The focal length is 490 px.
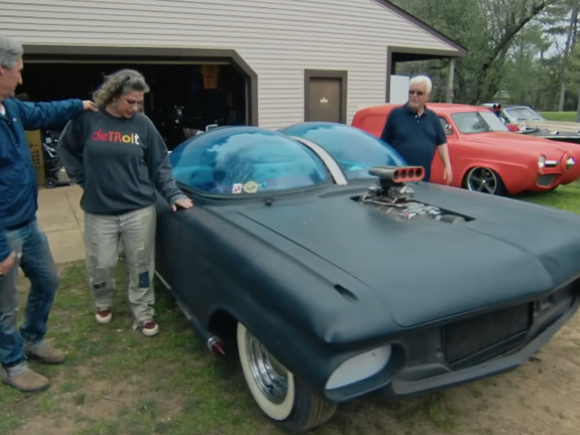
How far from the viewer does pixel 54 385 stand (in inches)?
110

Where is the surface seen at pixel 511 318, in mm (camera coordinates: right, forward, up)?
(999, 2179, -453)

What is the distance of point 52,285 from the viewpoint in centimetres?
286

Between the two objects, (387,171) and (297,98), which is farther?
(297,98)

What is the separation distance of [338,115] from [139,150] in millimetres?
10356

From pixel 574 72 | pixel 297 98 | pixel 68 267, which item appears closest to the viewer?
pixel 68 267

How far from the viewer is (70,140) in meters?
3.13

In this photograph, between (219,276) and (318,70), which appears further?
(318,70)

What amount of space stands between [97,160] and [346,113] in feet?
34.5

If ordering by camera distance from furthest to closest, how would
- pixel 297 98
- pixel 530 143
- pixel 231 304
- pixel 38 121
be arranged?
pixel 297 98 > pixel 530 143 > pixel 38 121 > pixel 231 304

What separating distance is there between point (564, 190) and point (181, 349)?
7500 mm

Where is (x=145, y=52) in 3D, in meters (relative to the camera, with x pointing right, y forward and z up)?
(-2.91, 9.96, 3.33)

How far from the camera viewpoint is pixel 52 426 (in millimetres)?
2448

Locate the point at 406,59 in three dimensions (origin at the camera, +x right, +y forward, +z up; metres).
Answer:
(3.70, 15.45, 5.02)

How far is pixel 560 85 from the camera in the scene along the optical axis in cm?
5245

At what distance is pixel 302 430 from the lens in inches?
85.9

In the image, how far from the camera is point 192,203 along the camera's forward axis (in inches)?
123

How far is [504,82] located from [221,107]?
3312 centimetres

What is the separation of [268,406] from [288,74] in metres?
10.4

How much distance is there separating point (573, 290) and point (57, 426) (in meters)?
2.75

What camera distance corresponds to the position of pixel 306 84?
12095mm

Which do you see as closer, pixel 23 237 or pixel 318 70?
pixel 23 237

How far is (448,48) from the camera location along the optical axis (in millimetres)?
13907
